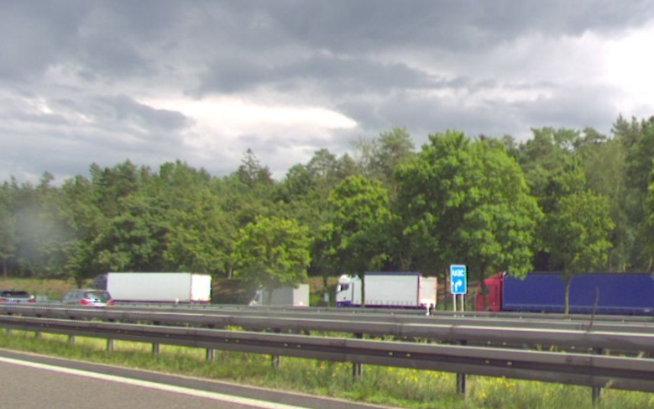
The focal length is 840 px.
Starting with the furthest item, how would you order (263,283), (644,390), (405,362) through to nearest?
(263,283) > (405,362) > (644,390)

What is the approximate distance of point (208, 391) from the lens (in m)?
12.8

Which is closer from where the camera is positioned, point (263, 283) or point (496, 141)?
point (496, 141)

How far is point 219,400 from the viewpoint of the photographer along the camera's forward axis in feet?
35.3

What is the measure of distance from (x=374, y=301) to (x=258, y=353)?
63.0m

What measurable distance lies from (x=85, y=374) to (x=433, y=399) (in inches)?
278

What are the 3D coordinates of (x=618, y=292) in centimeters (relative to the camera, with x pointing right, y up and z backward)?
(2101, -610, -5794)

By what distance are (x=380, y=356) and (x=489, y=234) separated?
122 ft

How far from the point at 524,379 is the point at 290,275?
59722mm

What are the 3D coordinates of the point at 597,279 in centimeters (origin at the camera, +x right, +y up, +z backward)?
(1985, -529, -5939)

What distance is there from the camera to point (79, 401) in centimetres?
1119

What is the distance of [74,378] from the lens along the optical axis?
1448 centimetres

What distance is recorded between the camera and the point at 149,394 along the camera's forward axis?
11.8m

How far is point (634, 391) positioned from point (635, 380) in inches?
5.8

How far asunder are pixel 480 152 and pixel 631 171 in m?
25.5

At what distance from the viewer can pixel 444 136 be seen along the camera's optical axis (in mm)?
49519

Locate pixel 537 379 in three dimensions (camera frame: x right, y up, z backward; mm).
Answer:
(2171, -1753, -8376)

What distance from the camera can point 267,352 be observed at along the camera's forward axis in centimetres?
1240

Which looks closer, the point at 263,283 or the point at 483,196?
the point at 483,196

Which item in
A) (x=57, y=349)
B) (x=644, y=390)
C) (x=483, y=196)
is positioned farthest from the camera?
(x=483, y=196)

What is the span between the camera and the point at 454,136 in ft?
161

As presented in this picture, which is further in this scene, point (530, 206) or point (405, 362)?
point (530, 206)

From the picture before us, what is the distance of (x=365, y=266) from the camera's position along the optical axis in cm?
5402
